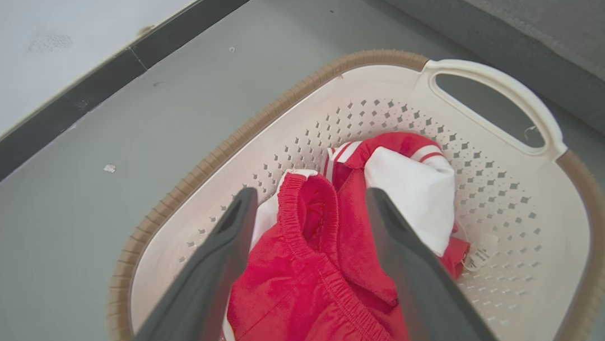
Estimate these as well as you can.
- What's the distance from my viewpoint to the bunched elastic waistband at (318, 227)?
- 262 mm.
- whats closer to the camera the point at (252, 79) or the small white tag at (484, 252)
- The small white tag at (484, 252).
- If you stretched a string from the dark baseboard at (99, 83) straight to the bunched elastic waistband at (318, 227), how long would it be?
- 373 mm.
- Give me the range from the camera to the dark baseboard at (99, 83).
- 387 mm.
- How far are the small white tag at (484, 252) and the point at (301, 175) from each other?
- 185 mm.
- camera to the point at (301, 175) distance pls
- 233 mm.
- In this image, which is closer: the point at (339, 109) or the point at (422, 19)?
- The point at (339, 109).
